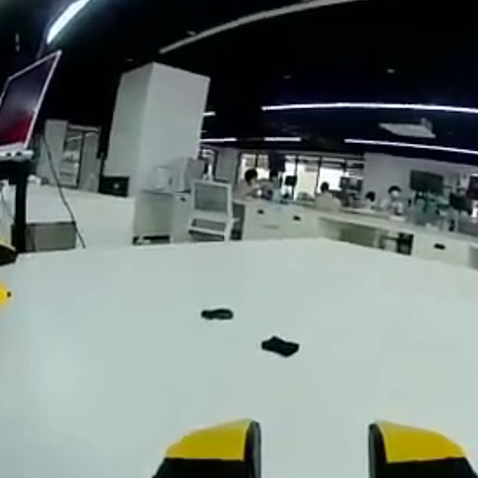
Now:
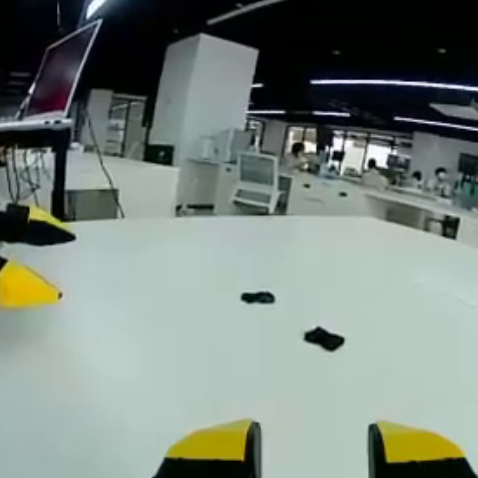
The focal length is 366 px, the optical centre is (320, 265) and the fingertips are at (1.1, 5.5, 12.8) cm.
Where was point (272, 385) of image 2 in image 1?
[235, 390]
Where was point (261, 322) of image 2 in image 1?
[220, 336]
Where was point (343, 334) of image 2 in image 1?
[298, 342]
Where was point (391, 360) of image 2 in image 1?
[348, 362]
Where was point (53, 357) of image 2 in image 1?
[20, 375]
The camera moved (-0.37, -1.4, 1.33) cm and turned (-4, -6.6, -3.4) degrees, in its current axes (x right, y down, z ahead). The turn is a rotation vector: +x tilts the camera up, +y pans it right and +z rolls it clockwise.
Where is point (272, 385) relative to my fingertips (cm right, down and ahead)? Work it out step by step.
Match in image 1: (235, 390)
Lens distortion: too large to triangulate
Depth by eye: about 23.8 cm
Right of the camera: about -3.3 cm
Down from the camera: about 8.1 cm
From the fingertips = (right, down, depth) - fingertips = (-3.3, 8.1, 23.8) - (1.1, 5.5, 12.8) = (-4.4, 2.6, 11.0) cm
If I closed now, would that point be between the fingertips? no
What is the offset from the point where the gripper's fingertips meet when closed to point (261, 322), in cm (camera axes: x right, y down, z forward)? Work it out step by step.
Match in image 1: (220, 336)
Lens distortion: too large to triangulate
Depth by eye: about 32.6 cm
Right of the camera = (x - centre x) * depth / focal length = (261 - 320) * 32.6 / 366 = -5.3 cm
Down from the camera = (y - centre y) * depth / focal length = (322 - 265) * 32.6 / 366 = 5.1 cm
From the fingertips = (right, down, depth) - fingertips = (-5.3, 5.1, 32.6) - (1.1, 5.5, 12.8) = (-6.4, -0.4, 19.8) cm
If I closed now, would that point be between the fingertips? no
